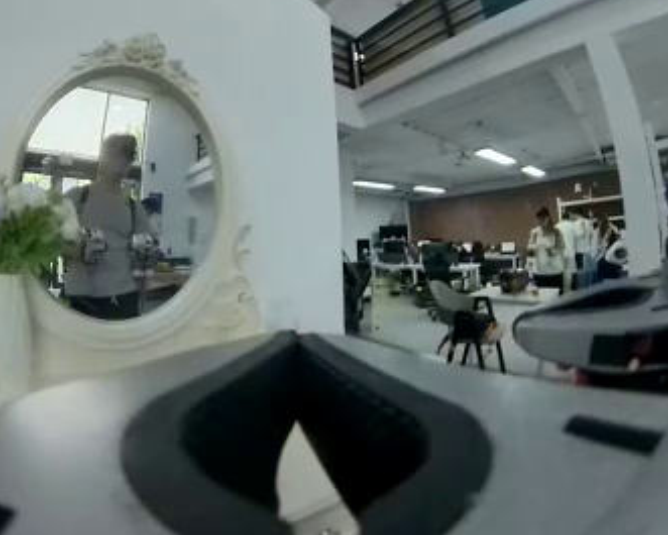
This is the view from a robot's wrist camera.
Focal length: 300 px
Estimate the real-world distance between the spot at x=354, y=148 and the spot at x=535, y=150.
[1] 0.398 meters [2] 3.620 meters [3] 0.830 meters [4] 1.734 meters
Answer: 2
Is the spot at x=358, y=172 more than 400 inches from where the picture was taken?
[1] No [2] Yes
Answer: 1
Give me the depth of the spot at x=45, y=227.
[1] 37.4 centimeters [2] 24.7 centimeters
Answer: 1
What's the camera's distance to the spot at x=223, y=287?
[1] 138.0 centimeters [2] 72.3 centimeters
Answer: 2
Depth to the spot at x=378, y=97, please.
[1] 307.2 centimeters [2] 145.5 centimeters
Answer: 1
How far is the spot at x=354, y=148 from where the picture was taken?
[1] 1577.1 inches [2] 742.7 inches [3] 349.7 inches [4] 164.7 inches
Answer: 4
